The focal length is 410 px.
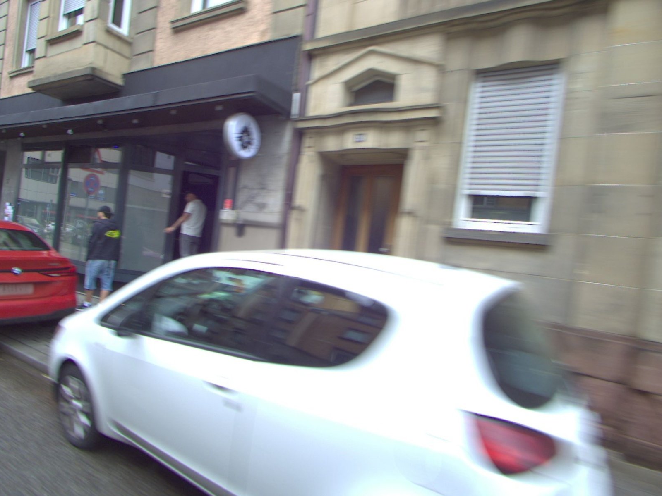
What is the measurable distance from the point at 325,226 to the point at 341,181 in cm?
75

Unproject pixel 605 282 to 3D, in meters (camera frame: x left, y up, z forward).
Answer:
(-2.53, -0.31, 3.91)

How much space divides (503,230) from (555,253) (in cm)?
61

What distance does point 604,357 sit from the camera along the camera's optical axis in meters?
3.82

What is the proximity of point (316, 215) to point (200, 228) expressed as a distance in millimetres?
2820

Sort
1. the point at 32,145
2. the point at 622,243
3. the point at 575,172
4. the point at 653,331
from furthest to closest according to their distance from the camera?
the point at 32,145
the point at 575,172
the point at 622,243
the point at 653,331

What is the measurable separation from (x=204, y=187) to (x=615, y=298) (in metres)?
11.5

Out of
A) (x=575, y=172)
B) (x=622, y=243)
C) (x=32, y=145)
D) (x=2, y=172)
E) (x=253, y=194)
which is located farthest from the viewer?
(x=2, y=172)

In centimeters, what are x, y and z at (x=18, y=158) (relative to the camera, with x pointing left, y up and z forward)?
(775, 215, 978)

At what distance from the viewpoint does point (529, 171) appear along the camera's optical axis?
14.8 feet

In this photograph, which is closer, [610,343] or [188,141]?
[610,343]

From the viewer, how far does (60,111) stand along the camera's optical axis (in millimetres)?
7301

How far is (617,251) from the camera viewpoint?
388cm

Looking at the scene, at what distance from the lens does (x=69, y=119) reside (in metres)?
7.15

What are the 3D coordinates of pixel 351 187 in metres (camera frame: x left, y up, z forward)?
(-0.31, 0.91, 6.48)

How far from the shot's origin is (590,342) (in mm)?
3890

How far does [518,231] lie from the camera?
457 cm

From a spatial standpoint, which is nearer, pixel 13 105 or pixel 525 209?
pixel 525 209

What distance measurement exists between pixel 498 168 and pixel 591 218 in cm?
106

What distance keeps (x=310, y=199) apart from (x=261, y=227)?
76cm

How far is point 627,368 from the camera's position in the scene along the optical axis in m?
3.73

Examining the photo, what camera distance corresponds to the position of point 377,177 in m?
6.00

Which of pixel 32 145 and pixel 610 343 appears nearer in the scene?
pixel 610 343
